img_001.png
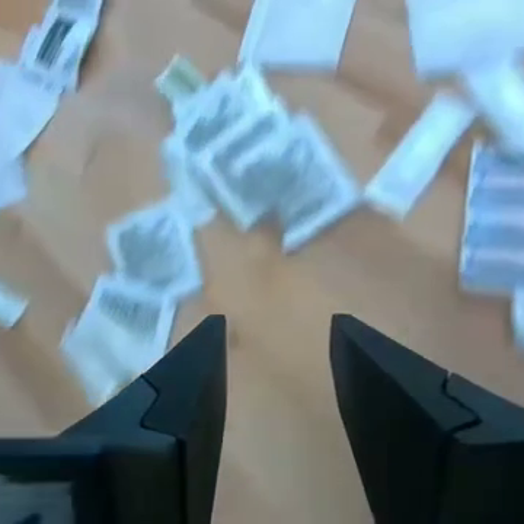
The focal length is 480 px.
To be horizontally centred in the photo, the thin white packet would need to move left.
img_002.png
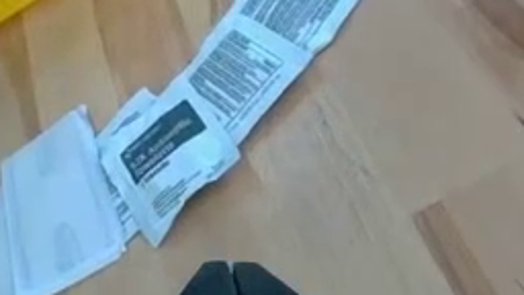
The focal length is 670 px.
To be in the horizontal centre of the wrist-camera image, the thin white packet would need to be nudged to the right.
